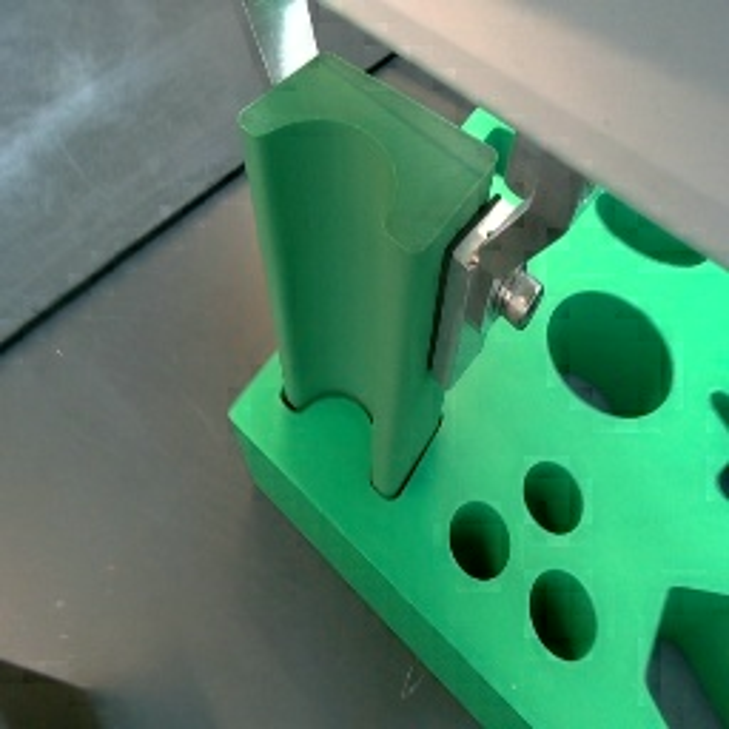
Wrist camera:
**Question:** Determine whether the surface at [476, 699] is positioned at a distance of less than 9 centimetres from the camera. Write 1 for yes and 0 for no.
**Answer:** 0

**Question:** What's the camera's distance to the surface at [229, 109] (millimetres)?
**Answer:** 335 millimetres.

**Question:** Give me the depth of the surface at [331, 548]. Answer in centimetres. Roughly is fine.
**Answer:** 19 centimetres.

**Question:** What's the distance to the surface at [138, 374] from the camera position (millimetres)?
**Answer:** 261 millimetres.

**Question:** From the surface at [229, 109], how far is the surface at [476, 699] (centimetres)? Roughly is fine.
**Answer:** 33 centimetres.

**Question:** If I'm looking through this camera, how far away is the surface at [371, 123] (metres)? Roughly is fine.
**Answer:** 0.12 metres.

